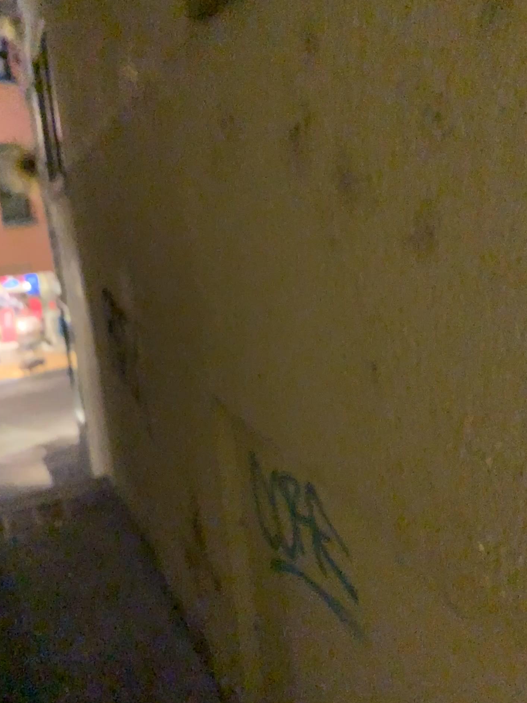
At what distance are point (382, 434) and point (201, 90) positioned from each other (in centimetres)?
115

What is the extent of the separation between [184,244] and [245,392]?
2.07 ft

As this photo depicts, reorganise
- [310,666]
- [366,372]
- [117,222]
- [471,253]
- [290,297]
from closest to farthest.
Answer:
1. [471,253]
2. [366,372]
3. [290,297]
4. [310,666]
5. [117,222]

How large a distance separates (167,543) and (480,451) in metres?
2.94

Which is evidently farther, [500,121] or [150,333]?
[150,333]

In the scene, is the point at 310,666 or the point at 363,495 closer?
the point at 363,495

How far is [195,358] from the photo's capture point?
90.8 inches

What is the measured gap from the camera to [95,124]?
132 inches

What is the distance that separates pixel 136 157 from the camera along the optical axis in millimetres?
2533

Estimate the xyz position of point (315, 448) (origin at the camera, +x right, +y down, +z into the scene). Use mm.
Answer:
(127, 236, 1473)

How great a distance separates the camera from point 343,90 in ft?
3.53

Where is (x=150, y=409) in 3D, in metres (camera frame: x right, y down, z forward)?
(-0.63, 0.32, 3.40)

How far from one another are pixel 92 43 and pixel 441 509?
9.93 feet

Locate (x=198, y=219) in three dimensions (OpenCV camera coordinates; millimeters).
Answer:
(-213, -431, 1960)

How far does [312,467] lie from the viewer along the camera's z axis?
152 cm

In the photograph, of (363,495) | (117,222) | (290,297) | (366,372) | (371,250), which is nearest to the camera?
(371,250)

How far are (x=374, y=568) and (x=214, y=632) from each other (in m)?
1.69

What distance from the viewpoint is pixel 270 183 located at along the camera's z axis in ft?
4.72

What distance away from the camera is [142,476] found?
13.4 ft

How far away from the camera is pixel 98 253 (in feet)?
13.9

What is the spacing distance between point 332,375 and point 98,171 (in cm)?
279

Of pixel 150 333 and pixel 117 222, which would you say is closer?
pixel 150 333

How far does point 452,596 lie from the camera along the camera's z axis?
1126mm
